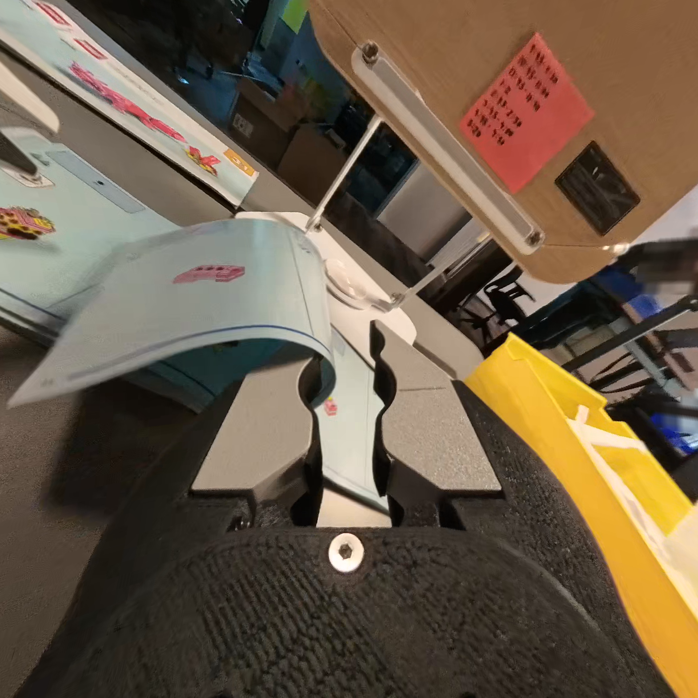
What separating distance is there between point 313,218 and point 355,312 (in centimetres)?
11.8

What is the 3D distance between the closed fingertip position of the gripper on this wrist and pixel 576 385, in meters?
0.33

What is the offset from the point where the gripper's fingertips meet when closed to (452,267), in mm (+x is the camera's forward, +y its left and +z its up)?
(4375, -1605, 1243)

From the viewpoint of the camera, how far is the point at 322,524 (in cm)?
15.3

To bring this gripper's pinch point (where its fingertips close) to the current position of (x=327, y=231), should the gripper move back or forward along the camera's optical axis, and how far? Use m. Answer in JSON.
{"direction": "forward", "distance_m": 0.268}

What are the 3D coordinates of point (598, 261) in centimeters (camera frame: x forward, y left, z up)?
(27.0, -23.0, 8.1)

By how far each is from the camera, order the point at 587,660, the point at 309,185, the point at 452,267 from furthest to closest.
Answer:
the point at 452,267 → the point at 309,185 → the point at 587,660

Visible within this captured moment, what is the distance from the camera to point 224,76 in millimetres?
3213

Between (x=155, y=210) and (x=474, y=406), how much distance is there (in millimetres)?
252

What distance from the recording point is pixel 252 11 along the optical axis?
12.198ft

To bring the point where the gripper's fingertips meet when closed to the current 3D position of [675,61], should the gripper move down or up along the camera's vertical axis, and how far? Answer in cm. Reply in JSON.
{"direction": "up", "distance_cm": 20.4}

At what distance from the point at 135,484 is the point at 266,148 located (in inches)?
117.95

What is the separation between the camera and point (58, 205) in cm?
16.6

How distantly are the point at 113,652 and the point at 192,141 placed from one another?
0.40 m

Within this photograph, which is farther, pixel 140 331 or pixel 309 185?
pixel 309 185

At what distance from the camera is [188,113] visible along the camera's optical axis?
350 mm

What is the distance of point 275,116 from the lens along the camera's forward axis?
7.544 ft

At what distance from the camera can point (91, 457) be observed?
0.368 ft

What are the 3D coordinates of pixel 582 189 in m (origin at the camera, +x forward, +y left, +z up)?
(0.252, -0.202, 0.138)

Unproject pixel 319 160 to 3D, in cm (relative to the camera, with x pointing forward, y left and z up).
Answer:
(238.9, 23.9, 153.5)

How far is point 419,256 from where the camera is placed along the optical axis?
406.4 centimetres

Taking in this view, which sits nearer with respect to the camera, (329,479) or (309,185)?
(329,479)

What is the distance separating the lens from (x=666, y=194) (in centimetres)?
25.2

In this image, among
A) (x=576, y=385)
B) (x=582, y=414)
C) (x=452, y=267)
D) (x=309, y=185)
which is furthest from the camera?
(x=452, y=267)

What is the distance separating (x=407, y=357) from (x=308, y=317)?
0.04 meters

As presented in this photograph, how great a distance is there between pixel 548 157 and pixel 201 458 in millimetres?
327

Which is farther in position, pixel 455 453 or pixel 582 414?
pixel 582 414
